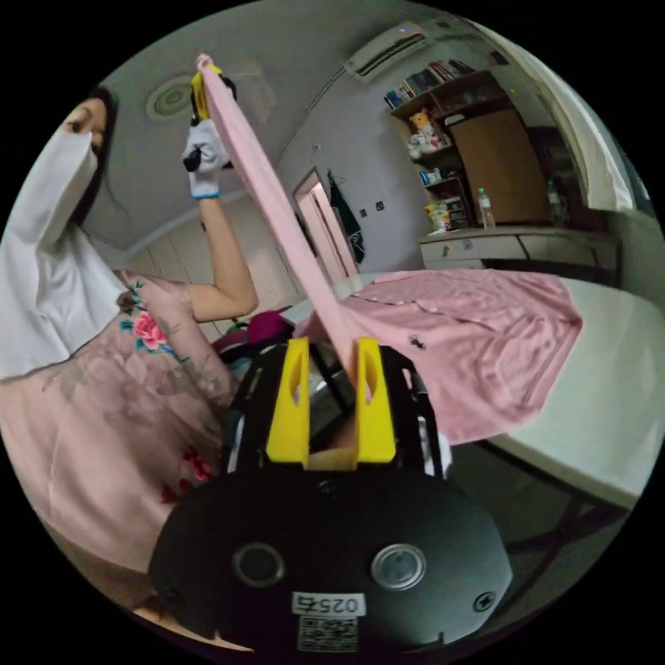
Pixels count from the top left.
Q1. How far into the scene is the spot at pixel x=431, y=205, counting from the camera? No need to be exact.
A1. 121 cm

Q2. Farther one, the spot at pixel x=361, y=201 or the spot at pixel x=294, y=176?
A2. the spot at pixel x=294, y=176

Q3. When you look at this picture and think about how far things are from the camera, which would you say is nearer, the spot at pixel x=360, y=241 or the spot at pixel x=476, y=201?
A3. the spot at pixel x=476, y=201

Q4. Could you check which is nearer to the camera, the spot at pixel x=461, y=249 or the spot at pixel x=183, y=251?
A4. the spot at pixel x=461, y=249

Q5. dist the spot at pixel x=360, y=241 to the spot at pixel x=431, y=205? No need to be exact.
A5. 122 cm

Q6. how far apart the spot at pixel x=476, y=201 and the spot at pixel x=294, y=176
No need to be exact.
A6. 281 cm

